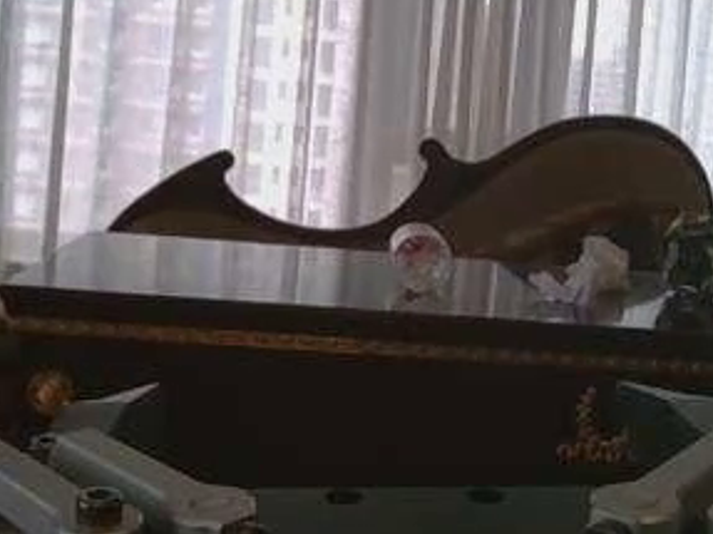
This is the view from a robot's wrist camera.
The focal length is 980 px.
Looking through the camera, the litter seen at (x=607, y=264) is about 117 centimetres away.
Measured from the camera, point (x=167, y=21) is 302 centimetres away.
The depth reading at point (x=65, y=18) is 297 centimetres.
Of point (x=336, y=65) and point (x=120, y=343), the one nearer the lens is point (x=120, y=343).
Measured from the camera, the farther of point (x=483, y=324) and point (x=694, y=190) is point (x=694, y=190).
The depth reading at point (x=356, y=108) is 313 centimetres.
